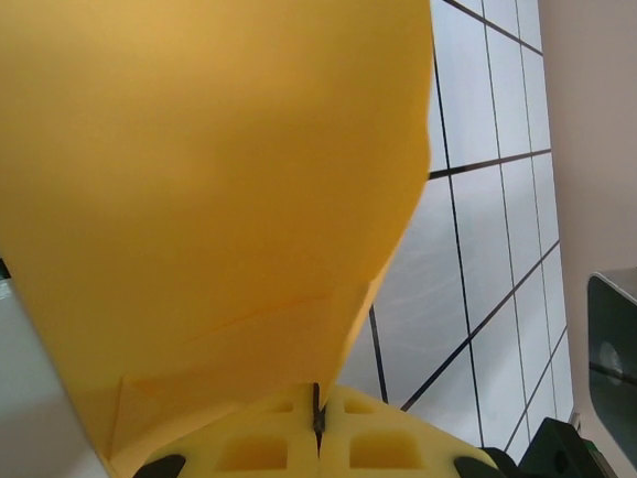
What distance separates pixel 224,412 from the camera?
Answer: 115mm
For this image, determine the depth of pixel 336,177.
Answer: 158mm
Depth reading at pixel 300,96?
Answer: 145mm
Pixel 463,388 — depth?
Answer: 252mm
I want to know how far pixel 207,323 is from the camera.
Answer: 113mm
